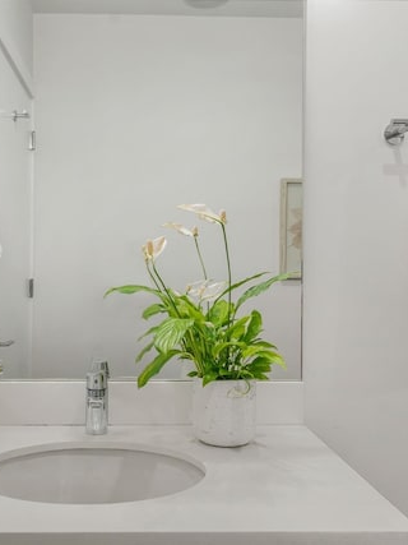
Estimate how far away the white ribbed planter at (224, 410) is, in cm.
117.0
